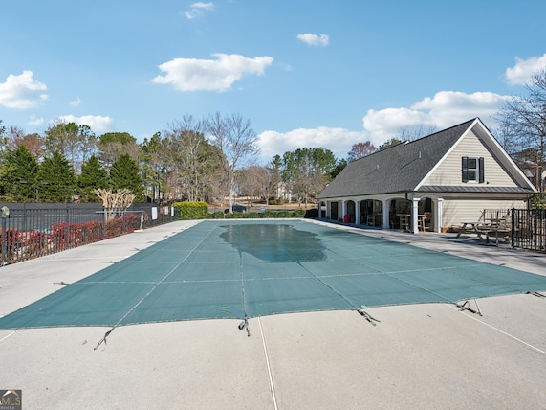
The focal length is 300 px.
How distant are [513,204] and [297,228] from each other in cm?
1296

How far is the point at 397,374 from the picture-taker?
9.37ft

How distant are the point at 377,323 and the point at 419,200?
1555 cm

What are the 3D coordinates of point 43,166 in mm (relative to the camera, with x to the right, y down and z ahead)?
(-28995, -4890, 36629)

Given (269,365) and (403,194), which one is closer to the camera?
(269,365)

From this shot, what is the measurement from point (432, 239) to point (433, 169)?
5.06m

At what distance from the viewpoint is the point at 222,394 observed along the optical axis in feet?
8.29

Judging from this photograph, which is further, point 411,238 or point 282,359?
point 411,238

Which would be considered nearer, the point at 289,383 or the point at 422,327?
the point at 289,383

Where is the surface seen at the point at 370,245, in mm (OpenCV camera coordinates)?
(3708, 1549, 11325)

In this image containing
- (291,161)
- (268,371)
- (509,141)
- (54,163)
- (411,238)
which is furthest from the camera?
(291,161)

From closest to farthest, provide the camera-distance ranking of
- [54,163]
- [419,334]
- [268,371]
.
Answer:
[268,371] < [419,334] < [54,163]

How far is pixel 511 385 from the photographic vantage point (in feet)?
8.88

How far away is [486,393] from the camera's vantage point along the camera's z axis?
2.59 m

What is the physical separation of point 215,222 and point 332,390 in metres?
24.8

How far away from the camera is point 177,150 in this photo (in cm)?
4212

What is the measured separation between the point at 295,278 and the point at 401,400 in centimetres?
389

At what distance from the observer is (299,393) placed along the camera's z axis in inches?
100

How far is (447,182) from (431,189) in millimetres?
1399

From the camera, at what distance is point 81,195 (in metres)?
38.8

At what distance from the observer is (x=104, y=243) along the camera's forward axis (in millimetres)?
12163

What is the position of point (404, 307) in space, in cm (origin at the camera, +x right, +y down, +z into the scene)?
(208, 160, 469)

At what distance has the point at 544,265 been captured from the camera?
25.6 ft
